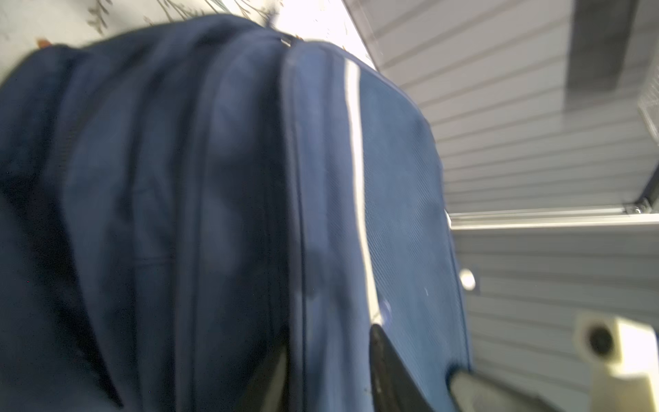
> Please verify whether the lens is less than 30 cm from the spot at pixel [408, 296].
yep
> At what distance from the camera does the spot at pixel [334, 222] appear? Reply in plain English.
From where the picture was taken, the spot at pixel [334, 222] is about 10.1 cm away.
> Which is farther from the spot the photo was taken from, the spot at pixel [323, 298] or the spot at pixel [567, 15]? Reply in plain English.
Between the spot at pixel [323, 298] and the spot at pixel [567, 15], the greater distance from the camera belongs to the spot at pixel [567, 15].
